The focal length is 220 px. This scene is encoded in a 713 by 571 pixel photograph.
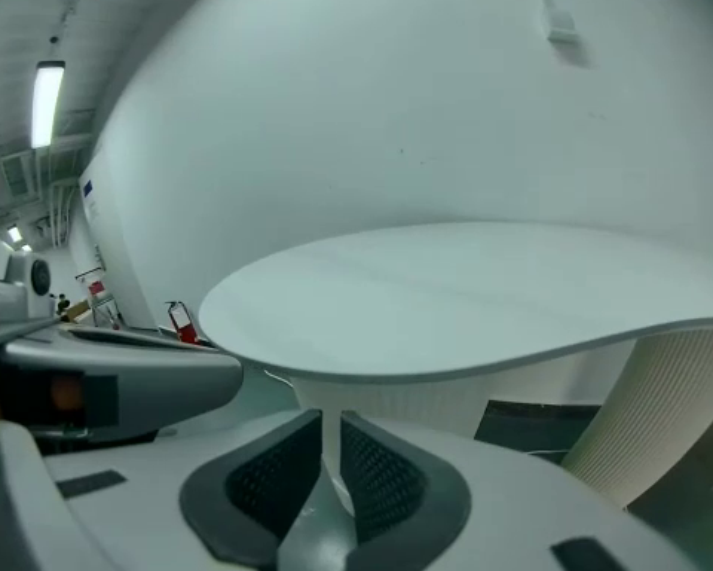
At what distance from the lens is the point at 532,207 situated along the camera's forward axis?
52.8 centimetres

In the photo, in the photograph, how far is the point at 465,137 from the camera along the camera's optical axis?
0.530m

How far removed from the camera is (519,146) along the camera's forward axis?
485 mm

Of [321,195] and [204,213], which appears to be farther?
[204,213]

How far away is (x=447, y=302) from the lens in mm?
179

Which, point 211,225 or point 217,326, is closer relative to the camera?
point 217,326

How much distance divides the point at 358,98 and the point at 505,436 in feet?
4.208

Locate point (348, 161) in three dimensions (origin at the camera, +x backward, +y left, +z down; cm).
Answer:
(-66.6, 2.1, -39.2)

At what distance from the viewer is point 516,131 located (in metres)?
0.473

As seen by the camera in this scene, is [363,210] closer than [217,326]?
No

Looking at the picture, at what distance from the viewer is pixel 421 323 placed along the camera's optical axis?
0.509ft

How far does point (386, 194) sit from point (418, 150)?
0.154 metres

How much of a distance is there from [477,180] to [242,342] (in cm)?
67.4

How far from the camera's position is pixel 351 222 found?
29.08 inches

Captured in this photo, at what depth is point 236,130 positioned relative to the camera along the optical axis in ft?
2.449

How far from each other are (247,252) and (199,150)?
0.563 metres

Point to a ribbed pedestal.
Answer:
[672,408]

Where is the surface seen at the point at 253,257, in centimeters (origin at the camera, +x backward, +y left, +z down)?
(-95.7, 46.8, -13.2)
